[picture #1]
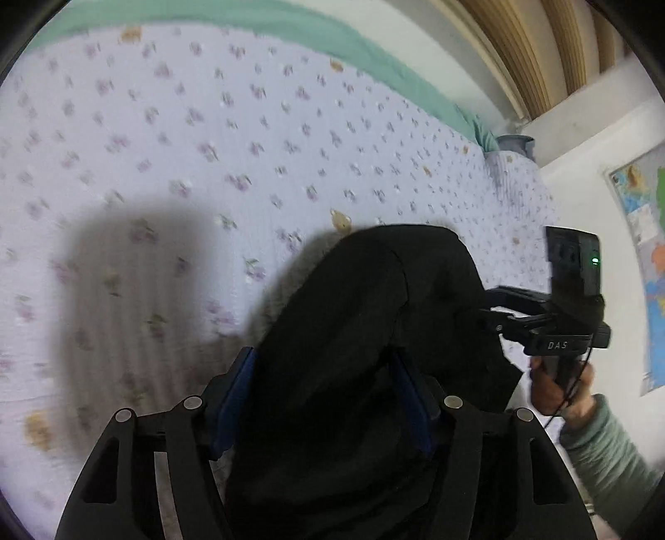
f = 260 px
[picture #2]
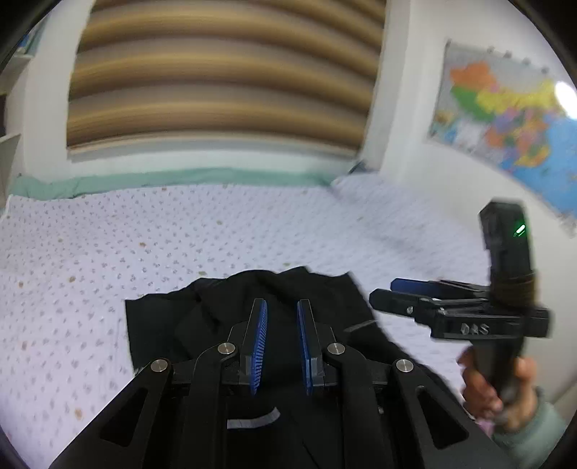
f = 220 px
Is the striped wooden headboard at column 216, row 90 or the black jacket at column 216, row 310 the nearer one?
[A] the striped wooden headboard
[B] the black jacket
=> B
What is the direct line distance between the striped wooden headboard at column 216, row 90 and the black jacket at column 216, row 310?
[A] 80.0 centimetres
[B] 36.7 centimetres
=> A
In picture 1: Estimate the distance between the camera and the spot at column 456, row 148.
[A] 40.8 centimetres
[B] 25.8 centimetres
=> A
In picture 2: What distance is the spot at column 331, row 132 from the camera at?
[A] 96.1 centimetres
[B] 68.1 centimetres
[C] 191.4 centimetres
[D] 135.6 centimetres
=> A
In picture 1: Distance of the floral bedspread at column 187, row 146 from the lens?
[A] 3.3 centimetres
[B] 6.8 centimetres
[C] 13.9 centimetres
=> C
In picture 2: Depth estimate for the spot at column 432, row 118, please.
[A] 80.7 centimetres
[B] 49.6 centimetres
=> A
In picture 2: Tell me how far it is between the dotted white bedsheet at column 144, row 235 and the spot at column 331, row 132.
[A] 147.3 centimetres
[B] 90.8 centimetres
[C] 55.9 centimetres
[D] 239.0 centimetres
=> B
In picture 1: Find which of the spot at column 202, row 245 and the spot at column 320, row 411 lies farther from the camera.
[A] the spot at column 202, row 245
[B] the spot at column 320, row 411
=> A
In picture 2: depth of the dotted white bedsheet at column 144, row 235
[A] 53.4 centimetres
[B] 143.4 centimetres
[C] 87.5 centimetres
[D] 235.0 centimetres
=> A
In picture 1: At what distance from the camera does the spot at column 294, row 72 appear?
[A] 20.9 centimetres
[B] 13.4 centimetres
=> A
